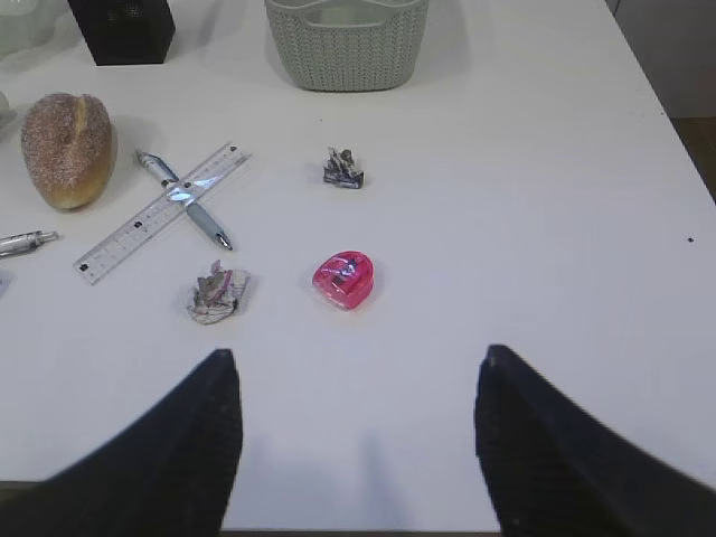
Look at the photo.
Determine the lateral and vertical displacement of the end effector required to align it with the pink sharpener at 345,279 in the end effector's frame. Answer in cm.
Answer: 0.3 to the left; 10.4 down
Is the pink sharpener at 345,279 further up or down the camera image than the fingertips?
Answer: up
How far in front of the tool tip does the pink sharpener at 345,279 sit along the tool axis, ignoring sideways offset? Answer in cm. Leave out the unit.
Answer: 23.8
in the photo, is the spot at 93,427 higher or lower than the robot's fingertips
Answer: lower
